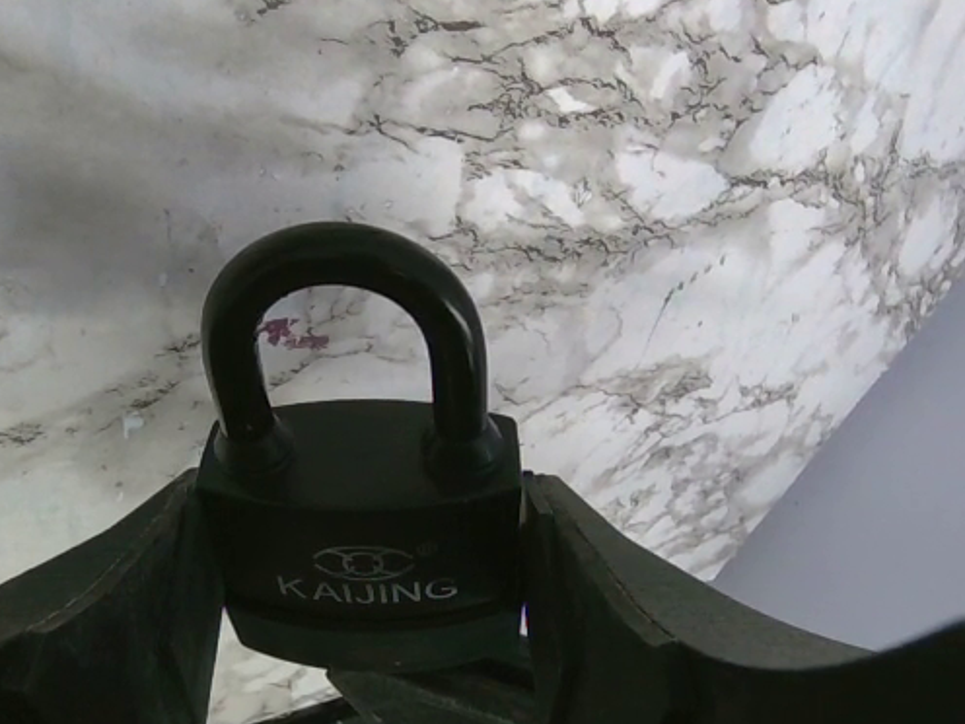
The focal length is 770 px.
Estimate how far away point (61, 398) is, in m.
0.189
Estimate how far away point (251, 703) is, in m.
0.343
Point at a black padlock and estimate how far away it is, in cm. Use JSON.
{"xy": [362, 520], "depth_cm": 11.8}
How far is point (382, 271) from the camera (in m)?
0.103
